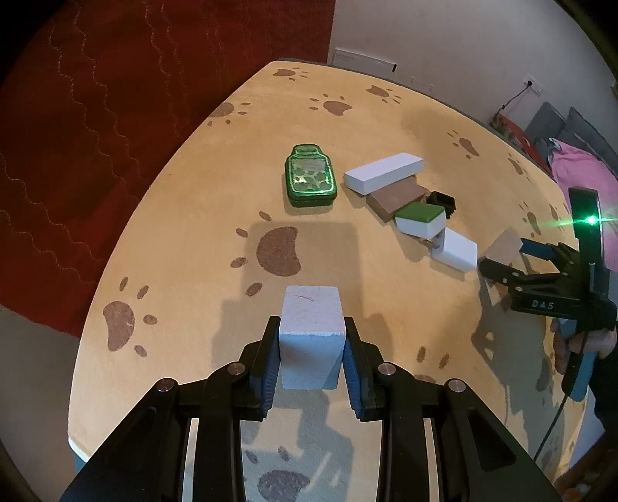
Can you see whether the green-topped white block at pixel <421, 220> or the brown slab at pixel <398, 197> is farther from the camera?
the brown slab
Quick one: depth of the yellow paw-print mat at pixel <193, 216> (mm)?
194 mm
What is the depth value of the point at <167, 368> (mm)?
143 mm
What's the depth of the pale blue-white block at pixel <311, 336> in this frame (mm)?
97 mm
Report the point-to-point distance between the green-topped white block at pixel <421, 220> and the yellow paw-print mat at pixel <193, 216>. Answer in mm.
196 mm
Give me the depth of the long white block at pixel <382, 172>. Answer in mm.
203 mm
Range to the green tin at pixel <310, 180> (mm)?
196 mm
